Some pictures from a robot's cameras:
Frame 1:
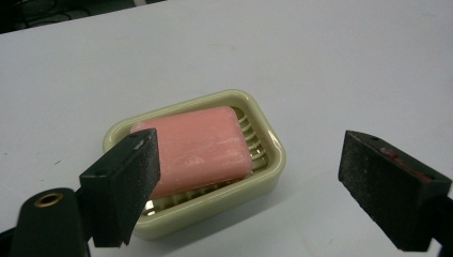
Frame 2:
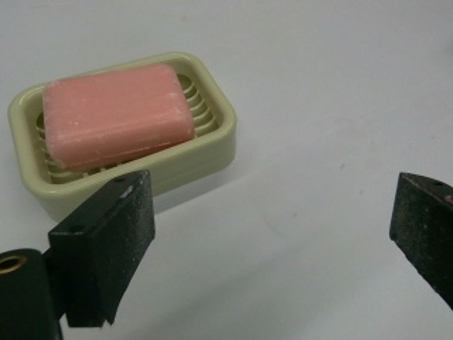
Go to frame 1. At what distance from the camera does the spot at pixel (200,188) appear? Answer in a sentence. Seen from the camera, the spot at pixel (200,188) lies at a depth of 6.2 inches.
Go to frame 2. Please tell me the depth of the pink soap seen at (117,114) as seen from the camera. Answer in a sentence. The picture puts the pink soap seen at (117,114) at a depth of 6.7 inches.
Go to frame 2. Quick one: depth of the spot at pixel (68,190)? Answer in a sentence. From the lens, the spot at pixel (68,190) is about 6.2 inches away.
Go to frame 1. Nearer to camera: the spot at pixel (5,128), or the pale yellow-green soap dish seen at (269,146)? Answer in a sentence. Looking at the spot at pixel (5,128) and the pale yellow-green soap dish seen at (269,146), what sits nearer the lens is the pale yellow-green soap dish seen at (269,146).
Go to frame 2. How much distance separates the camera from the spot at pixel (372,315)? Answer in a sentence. The camera is separated from the spot at pixel (372,315) by 6.5 inches.
